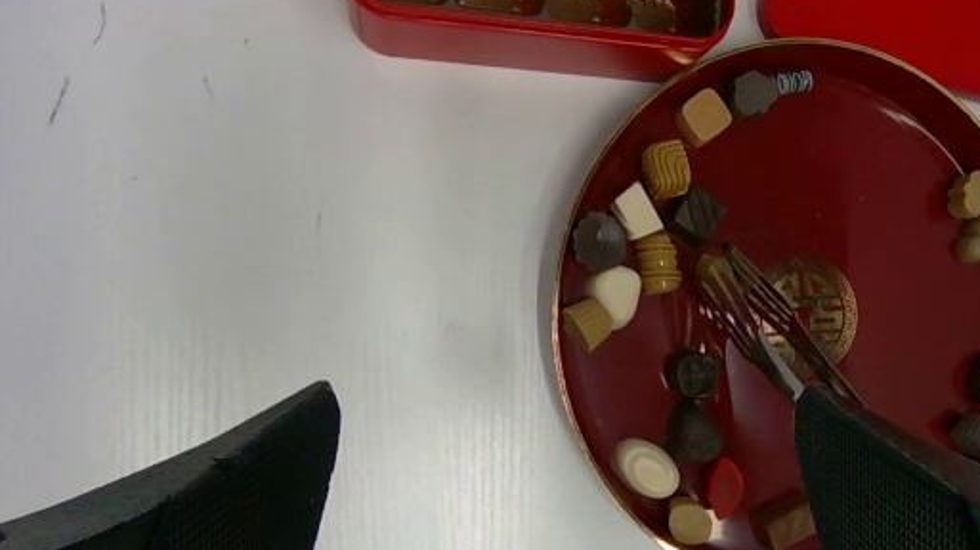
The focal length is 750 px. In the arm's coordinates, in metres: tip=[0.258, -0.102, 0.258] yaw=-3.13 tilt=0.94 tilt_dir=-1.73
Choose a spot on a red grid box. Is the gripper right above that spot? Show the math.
Red grid box: pixel (524, 41)
Going straight down, the gripper lands at: (462, 371)
Offset right in the picture ≈ 0.025 m
Offset up in the picture ≈ 0.157 m
Picture right, in the arm's axes = (cos(yaw), sin(yaw)) = (cos(-3.13), sin(-3.13)) = (-1.000, -0.012)
Picture up, in the arm's axes = (-sin(yaw), cos(yaw)) = (0.012, -1.000)
Move = offset right × picture right + offset up × picture up = 0.025 × (-1.000, -0.012) + 0.157 × (0.012, -1.000) = (-0.023, -0.157) m
Target = tip + move = (0.258, -0.102) + (-0.023, -0.157) = (0.235, -0.259) m
Length of the move = √((-0.023)² + (-0.157)²) = 0.159 m
Lined up (within 0.02 m)? 0.159 ≥ 0.02, so no
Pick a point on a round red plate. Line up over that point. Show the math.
Round red plate: pixel (887, 140)
Going straight down, the gripper lands at: (462, 371)
Offset right in the picture ≈ 0.249 m
Offset up in the picture ≈ 0.134 m
Picture right, in the arm's axes = (cos(yaw), sin(yaw)) = (cos(-3.13), sin(-3.13)) = (-1.000, -0.012)
Picture up, in the arm's axes = (-sin(yaw), cos(yaw)) = (0.012, -1.000)
Move = offset right × picture right + offset up × picture up = 0.249 × (-1.000, -0.012) + 0.134 × (0.012, -1.000) = (-0.247, -0.137) m
Target = tip + move = (0.258, -0.102) + (-0.247, -0.137) = (0.011, -0.239) m
Length of the move = √((-0.247)² + (-0.137)²) = 0.282 m
Lined up before the move (within 0.02 m)? 0.282 ≥ 0.02, so no
